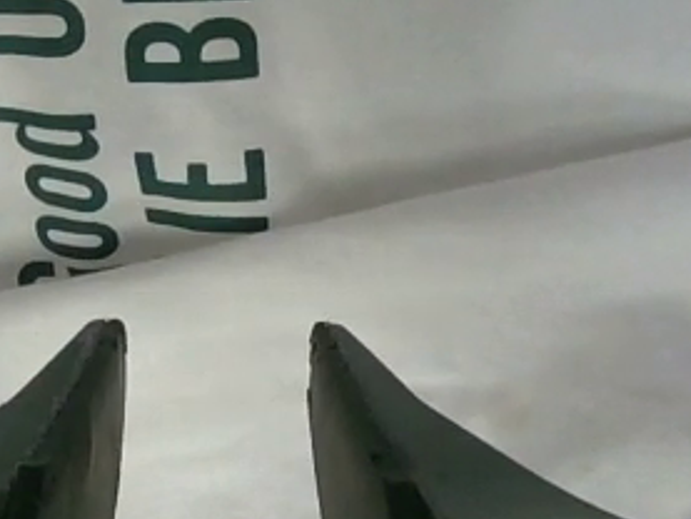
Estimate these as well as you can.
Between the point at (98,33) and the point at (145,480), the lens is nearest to the point at (98,33).
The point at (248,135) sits 22.0cm from the camera.
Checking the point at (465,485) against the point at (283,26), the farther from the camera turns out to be the point at (283,26).
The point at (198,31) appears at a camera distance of 20.8cm.
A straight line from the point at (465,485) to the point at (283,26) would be 14.2cm long.
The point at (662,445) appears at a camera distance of 23.4cm.
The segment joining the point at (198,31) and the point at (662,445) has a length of 14.1cm.
